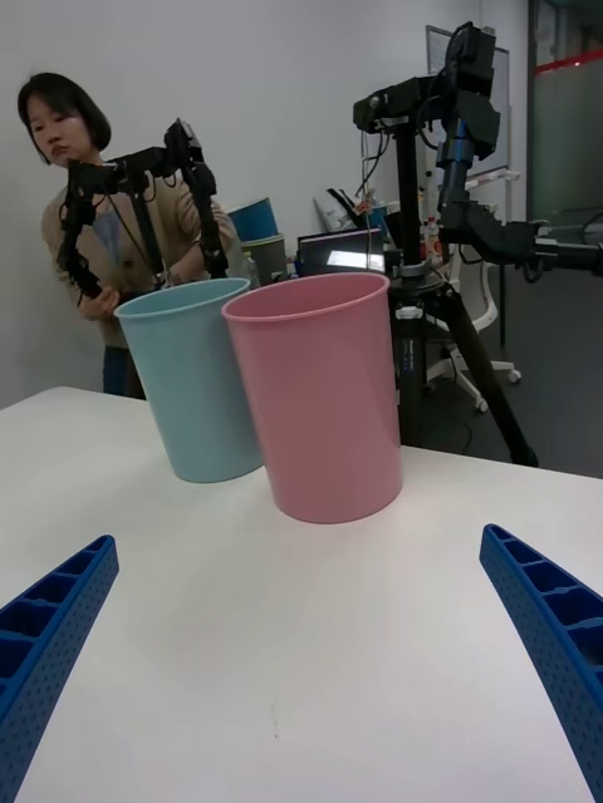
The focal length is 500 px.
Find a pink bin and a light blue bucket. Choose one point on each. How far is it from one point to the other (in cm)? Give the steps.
Pink bin: pixel (319, 380), depth ≈ 43.4 cm
Light blue bucket: pixel (182, 353), depth ≈ 54.0 cm
Difference across the image ≈ 14.9 cm
Depth difference = 54.0 − 43.4 = 10.6 cm
Distance = √(difference across the image² + depth difference²) = √(14.9² + 10.6²) = 18.3 cm
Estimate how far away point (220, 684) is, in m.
0.35
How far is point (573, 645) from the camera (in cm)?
9.9
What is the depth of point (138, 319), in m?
0.53
